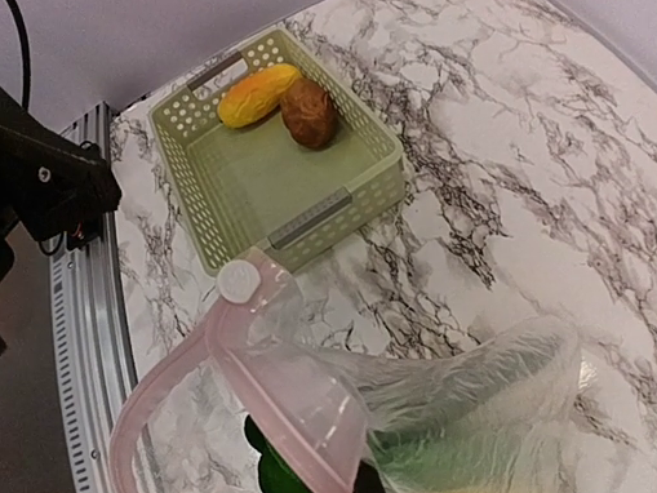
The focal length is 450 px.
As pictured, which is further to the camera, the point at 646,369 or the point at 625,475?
the point at 646,369

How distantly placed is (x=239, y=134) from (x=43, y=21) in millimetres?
421

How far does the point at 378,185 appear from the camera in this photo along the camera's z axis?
0.404 m

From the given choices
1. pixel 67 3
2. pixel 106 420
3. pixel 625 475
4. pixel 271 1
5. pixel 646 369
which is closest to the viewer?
pixel 625 475

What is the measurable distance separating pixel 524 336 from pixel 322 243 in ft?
0.692

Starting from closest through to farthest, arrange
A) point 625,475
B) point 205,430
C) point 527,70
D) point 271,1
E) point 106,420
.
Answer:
point 625,475
point 205,430
point 106,420
point 527,70
point 271,1

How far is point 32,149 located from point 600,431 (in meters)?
0.419

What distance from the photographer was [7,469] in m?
0.462

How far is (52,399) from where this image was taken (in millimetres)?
486

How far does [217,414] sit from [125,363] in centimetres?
14.4

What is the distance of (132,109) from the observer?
0.697m

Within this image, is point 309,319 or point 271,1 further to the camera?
point 271,1

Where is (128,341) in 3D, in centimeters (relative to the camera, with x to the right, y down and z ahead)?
(-23.9, 11.2, 48.7)

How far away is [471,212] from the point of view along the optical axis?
42.9cm

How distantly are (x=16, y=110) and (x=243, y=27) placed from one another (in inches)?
27.19

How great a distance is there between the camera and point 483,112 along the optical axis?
18.72 inches

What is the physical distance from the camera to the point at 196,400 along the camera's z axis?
0.428 m

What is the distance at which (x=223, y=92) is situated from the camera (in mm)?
560

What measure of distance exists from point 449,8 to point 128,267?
0.576 metres

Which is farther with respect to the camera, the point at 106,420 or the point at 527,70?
the point at 527,70

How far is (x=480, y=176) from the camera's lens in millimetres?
443

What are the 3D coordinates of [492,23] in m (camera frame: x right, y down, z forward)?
(0.226, -0.309, 0.537)

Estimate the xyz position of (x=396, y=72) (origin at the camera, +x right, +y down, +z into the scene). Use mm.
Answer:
(88, -224, 541)
